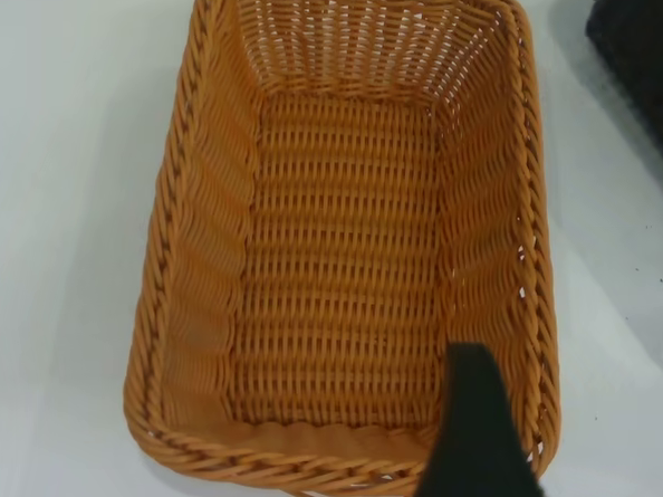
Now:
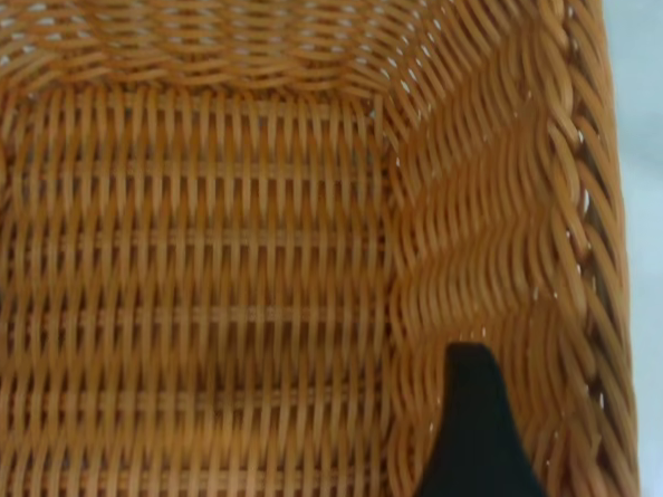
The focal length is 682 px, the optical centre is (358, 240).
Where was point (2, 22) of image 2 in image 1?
[264, 60]
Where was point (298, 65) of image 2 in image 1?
[395, 87]
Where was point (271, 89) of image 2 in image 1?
[381, 99]
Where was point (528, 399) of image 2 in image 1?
[506, 199]
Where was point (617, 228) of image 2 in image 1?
[540, 129]
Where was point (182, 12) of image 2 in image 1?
[347, 59]
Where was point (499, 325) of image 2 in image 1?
[494, 179]
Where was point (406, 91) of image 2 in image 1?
[448, 102]
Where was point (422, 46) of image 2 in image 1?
[456, 79]
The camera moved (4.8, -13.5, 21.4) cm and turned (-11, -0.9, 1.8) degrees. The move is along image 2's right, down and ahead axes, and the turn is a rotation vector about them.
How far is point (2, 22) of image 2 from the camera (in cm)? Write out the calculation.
Match in image 1: (264, 60)
Lens distortion: small
With the camera's turn undone = (264, 60) rotated by (11, 0.9, -1.8) degrees = (260, -86)
Parallax in x = 260 - 2 = 258 px
Pixels from centre = 260 - 358 = -98 px
Depth = (focal length · move right - pixels from centre · move ahead) / parallax = (682 · 4.8 - (-98) · 21.4) / 258 = (3273.6 - (-2097.2)) / 258 = 5370.8 / 258 = 20.8 cm
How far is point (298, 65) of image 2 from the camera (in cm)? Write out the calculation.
Match in image 1: (395, 87)
Lens distortion: small
With the camera's turn undone = (395, 87) rotated by (11, 0.9, -1.8) degrees = (401, -60)
Parallax in y = -60 - 65 = -125 px
Pixels from centre = -60 - 240 = -300 px
Depth = (focal length · move down - pixels from centre · move ahead) / parallax = (682 · (-13.5) - (-300) · 21.4) / (-125) = (-9207 - (-6420)) / (-125) = -2787 / (-125) = 22.3 cm
